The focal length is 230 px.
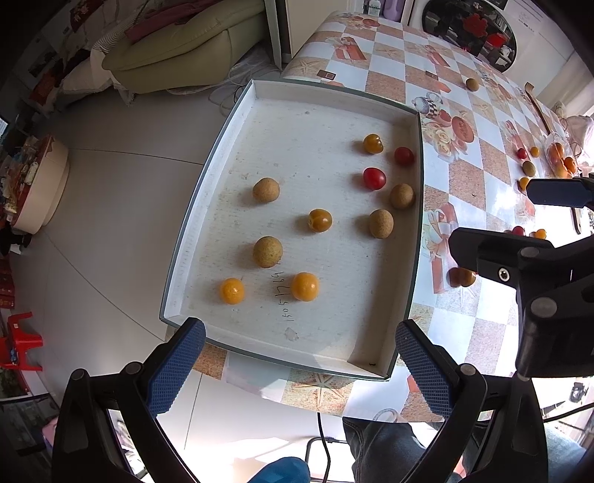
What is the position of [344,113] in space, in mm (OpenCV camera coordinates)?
(57, -175, 245)

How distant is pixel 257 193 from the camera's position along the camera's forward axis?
204mm

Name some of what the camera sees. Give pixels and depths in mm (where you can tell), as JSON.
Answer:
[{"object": "shallow white tray", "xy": [208, 208], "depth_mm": 226}, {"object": "green sofa", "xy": [178, 48]}, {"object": "red stool", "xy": [20, 345]}]

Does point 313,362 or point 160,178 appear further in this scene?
point 160,178

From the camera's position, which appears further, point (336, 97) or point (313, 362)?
point (336, 97)

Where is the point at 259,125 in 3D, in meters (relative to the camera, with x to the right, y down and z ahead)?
(-0.048, -0.154, 0.243)

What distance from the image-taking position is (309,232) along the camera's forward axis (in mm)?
217

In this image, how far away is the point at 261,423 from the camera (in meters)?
0.677

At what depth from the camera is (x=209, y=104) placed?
3.175ft

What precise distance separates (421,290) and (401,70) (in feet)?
1.181

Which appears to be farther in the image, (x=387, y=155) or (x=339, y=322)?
(x=387, y=155)

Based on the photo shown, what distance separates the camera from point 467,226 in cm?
21.7

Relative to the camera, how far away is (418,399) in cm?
18.3

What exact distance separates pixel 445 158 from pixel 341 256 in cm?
19.7

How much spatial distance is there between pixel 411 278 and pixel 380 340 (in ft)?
0.220

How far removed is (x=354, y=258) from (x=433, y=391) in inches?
6.13

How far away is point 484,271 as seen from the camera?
66 mm

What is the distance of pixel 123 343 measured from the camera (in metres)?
0.775
